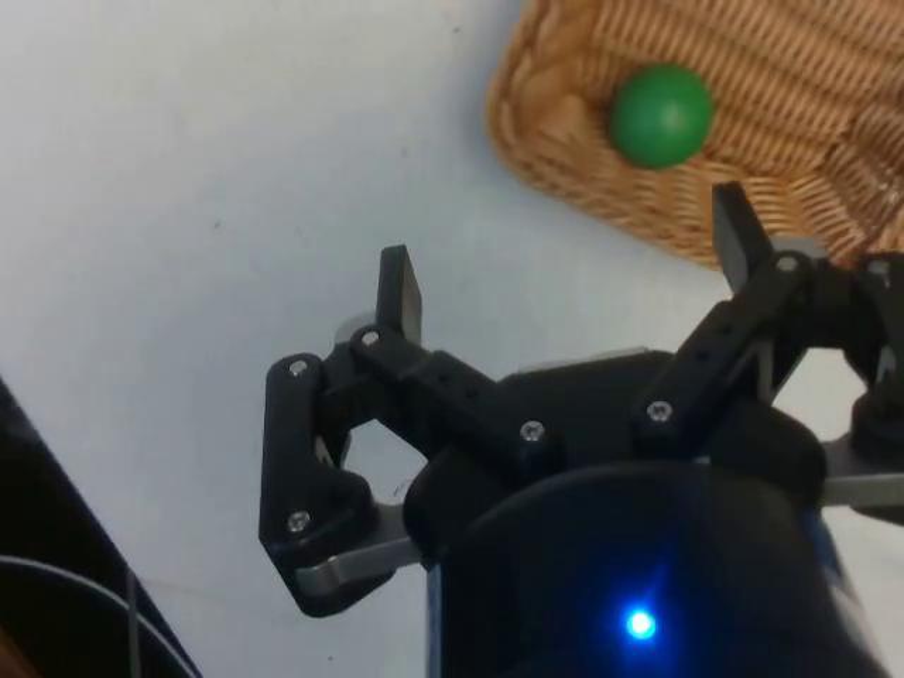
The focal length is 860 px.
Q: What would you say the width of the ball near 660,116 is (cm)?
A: 4.2cm
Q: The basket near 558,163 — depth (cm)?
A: 36.6cm
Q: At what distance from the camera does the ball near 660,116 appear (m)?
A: 0.359m
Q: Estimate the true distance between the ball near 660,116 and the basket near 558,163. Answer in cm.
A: 4.5cm
